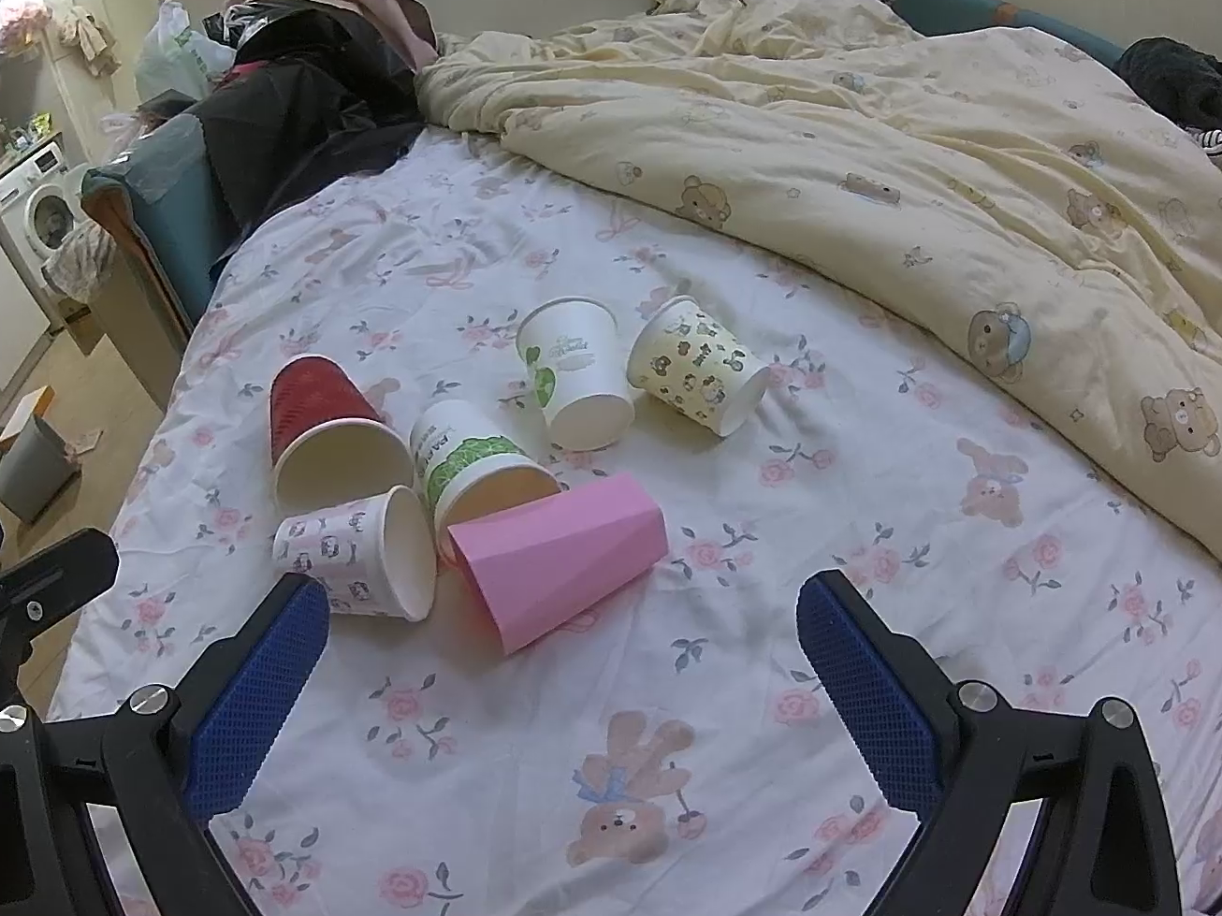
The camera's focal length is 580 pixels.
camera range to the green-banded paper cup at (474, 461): 283 mm
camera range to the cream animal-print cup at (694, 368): 332 mm
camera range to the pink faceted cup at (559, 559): 252 mm
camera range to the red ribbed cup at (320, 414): 300 mm
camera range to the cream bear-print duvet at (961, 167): 430 mm
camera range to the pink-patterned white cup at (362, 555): 253 mm
